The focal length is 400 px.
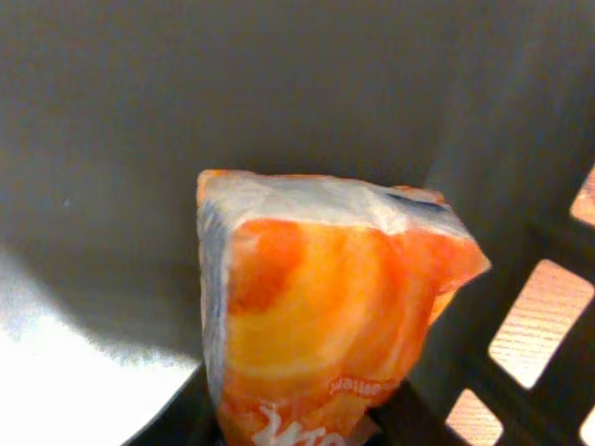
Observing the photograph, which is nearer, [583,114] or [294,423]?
[294,423]

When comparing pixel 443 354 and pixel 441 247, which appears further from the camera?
pixel 443 354

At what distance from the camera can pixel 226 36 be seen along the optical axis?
6.9cm

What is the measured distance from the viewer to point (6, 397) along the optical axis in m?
0.088

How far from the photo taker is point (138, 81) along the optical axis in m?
0.069

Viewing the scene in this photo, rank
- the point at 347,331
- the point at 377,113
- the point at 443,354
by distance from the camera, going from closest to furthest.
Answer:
the point at 347,331 → the point at 377,113 → the point at 443,354

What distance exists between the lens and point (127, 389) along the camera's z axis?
0.095 m

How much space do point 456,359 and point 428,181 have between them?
0.047m

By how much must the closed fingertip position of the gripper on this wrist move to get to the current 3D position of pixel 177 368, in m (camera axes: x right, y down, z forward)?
(-0.026, 0.001, 0.001)

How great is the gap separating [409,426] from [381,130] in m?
0.054

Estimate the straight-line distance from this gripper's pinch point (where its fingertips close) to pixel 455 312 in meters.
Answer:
0.044

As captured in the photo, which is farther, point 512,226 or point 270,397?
point 512,226

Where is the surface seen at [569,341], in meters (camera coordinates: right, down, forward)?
(0.054, 0.024, 0.081)

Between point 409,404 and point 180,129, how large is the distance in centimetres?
6.2

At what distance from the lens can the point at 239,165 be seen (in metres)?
0.079

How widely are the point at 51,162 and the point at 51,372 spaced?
0.049 m

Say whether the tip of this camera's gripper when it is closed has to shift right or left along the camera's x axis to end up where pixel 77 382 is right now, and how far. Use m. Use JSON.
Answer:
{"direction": "left", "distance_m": 0.048}

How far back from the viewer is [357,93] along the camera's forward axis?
7.9 cm

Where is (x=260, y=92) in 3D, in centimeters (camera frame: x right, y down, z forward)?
(-0.7, -2.4, 7.5)

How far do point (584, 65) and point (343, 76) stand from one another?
0.166 ft

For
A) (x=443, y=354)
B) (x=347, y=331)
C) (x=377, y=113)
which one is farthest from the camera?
(x=443, y=354)

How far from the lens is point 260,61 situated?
0.238 feet

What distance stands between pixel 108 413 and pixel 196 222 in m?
0.056

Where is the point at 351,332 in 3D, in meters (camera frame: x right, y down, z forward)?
(0.008, 0.016, 0.061)

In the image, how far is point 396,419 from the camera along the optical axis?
6.2 cm

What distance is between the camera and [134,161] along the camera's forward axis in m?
0.074
